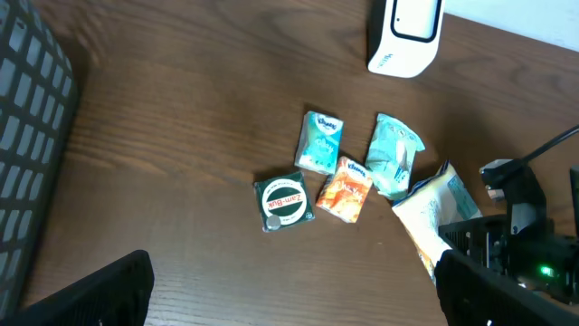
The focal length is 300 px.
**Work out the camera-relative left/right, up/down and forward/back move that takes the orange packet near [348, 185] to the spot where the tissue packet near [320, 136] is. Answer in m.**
left: 0.036 m, up: 0.063 m, forward: 0.003 m

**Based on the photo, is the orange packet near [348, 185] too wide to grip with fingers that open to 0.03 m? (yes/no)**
yes

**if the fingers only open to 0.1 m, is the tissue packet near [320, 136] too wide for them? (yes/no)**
no

